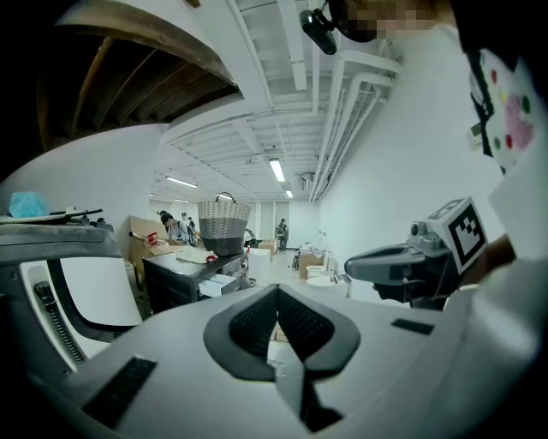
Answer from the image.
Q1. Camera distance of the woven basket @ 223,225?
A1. 0.90m.

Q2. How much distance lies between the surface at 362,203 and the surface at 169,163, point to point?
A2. 4.39m.

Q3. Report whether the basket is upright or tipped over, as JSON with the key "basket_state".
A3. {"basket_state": "upright"}

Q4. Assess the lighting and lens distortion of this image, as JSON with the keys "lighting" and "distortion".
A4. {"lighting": "bright indoor lighting from ceiling lights, with dark corners at the image edges", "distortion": "strong fisheye curvature"}

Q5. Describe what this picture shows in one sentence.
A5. A wide-angle view over a gripper's dark jaws shows a white-walled workspace with exposed ceiling pipes, a two-tone basket on a dark piece of furniture, and several people in the background.

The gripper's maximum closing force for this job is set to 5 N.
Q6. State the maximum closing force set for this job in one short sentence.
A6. The maximum closing force is 5 N.

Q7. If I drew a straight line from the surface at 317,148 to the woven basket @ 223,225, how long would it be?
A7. 2.27m.

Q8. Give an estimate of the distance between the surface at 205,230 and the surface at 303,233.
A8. 4.36m.

